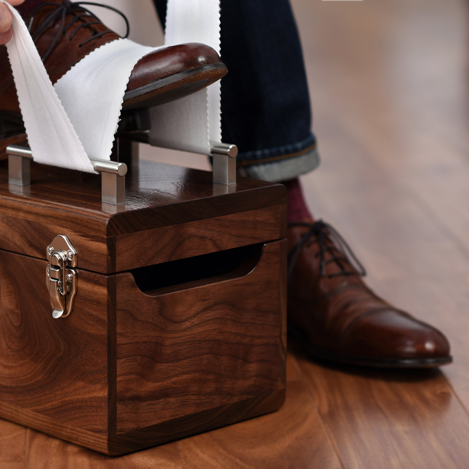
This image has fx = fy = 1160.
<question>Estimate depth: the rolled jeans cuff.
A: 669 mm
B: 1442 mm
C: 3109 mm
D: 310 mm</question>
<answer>B</answer>
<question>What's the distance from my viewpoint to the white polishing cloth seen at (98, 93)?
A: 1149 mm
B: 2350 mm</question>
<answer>A</answer>
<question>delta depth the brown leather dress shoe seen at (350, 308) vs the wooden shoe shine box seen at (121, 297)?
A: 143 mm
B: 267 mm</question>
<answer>B</answer>
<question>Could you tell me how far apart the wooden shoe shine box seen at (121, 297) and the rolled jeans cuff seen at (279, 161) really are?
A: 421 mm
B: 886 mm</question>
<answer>A</answer>
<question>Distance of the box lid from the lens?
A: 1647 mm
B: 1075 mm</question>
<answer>B</answer>
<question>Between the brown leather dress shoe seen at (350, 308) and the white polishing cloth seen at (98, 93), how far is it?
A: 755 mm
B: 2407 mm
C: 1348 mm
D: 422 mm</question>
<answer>D</answer>
